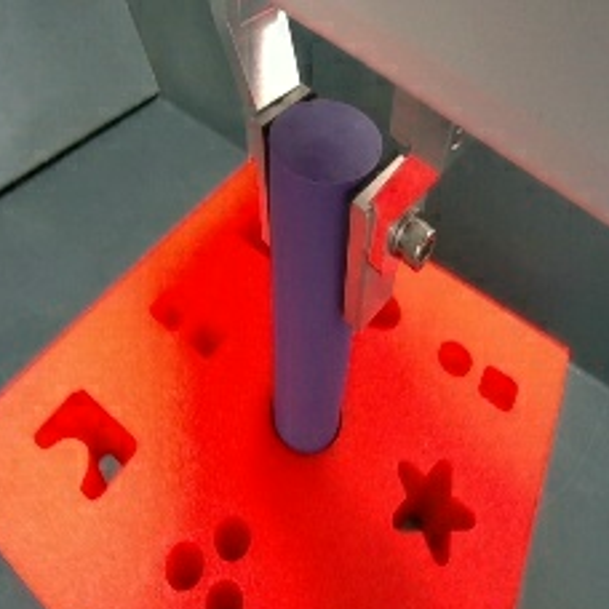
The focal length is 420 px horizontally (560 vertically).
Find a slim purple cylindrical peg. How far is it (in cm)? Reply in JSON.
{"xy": [321, 150], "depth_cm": 11.9}
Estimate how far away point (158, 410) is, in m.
0.198
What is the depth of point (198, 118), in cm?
41.7
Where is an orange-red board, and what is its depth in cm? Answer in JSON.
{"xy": [217, 551], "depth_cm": 17.3}
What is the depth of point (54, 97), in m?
0.367
